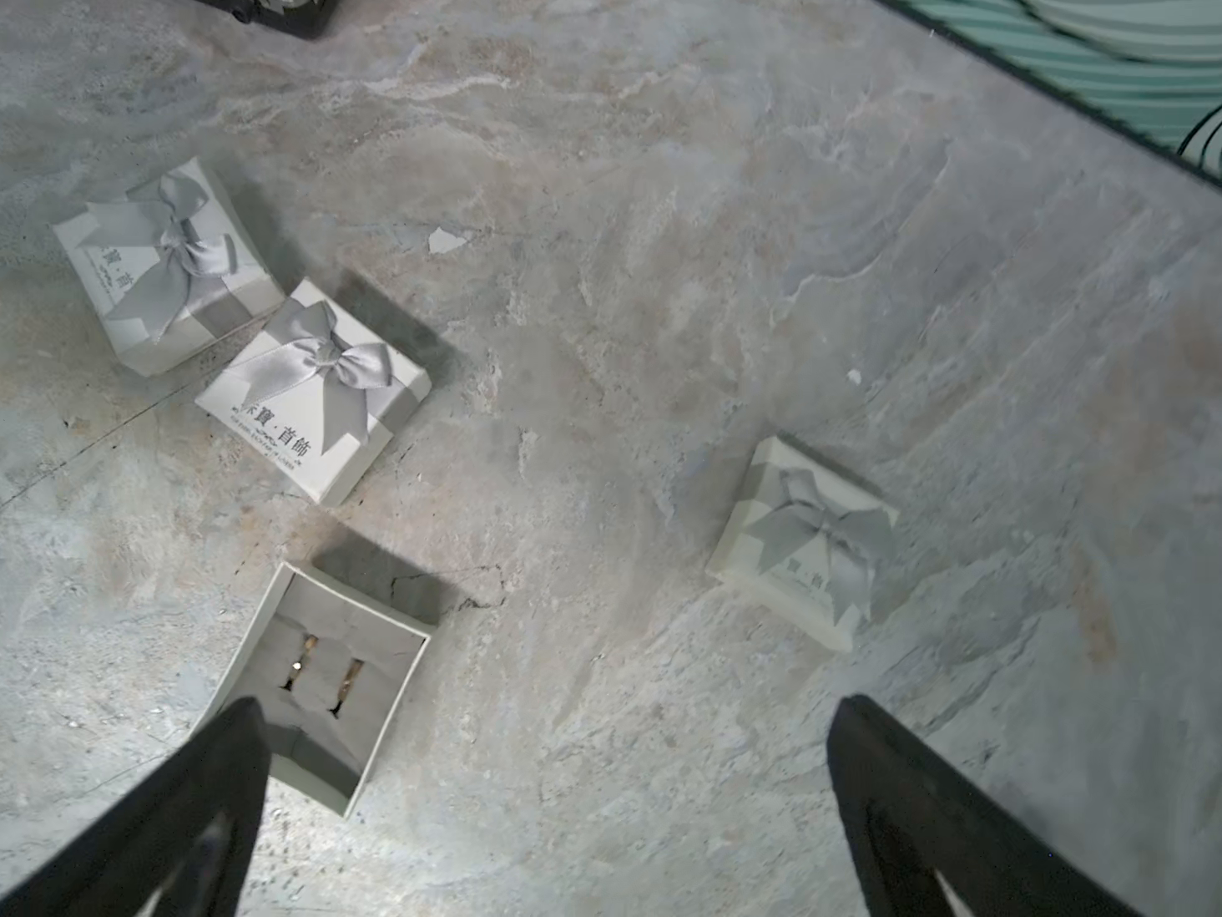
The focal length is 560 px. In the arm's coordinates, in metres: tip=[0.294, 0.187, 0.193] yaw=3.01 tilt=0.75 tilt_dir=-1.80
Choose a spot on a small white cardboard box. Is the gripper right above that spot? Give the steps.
Small white cardboard box: at (109, 267)
Going straight down, the gripper lands at: (502, 633)
Offset right in the image ≈ -0.189 m
Offset up in the image ≈ 0.152 m
Image right, in the arm's axes = (cos(yaw), sin(yaw)) = (cos(3.01), sin(3.01)) = (-0.991, 0.131)
Image up, in the arm's axes = (-sin(yaw), cos(yaw)) = (-0.131, -0.991)
Move = offset right × image right + offset up × image up = -0.189 × (-0.991, 0.131) + 0.152 × (-0.131, -0.991) = (0.167, -0.175) m
Target = tip + move = (0.294, 0.187) + (0.167, -0.175) = (0.461, 0.012) m
Length of the move = √(0.167² + (-0.175)²) = 0.242 m
Lined up (within 0.02 m)? 0.242 ≥ 0.02, so no
